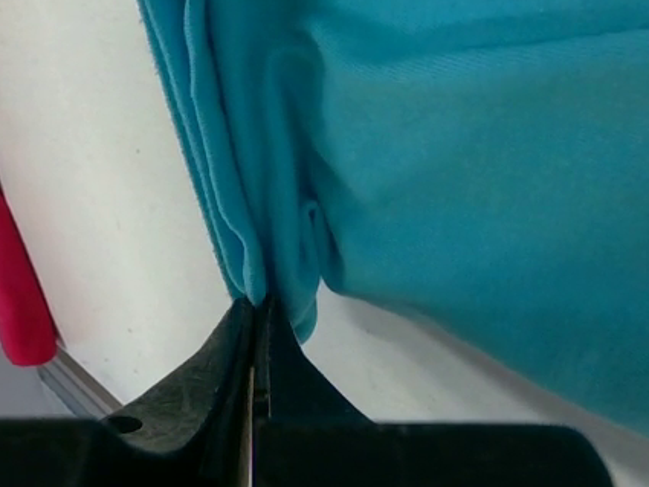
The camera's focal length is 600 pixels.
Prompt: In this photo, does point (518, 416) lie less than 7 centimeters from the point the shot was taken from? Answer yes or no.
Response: no

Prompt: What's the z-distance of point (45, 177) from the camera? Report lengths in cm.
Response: Looks like 31.0 centimeters.

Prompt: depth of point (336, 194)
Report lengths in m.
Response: 0.136 meters or so.

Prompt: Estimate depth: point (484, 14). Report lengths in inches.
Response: Around 3.6 inches.

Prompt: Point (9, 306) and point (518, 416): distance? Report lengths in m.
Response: Somewhere around 0.391 meters.

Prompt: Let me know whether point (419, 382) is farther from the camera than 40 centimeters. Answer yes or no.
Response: no

